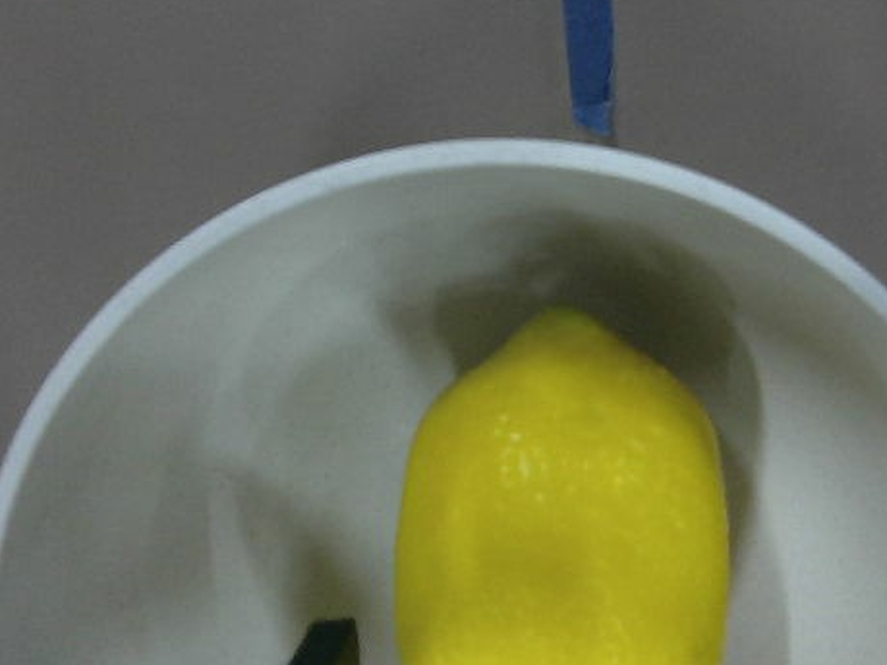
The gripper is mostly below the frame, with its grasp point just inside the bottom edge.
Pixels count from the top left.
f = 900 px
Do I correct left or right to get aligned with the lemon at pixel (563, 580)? Left
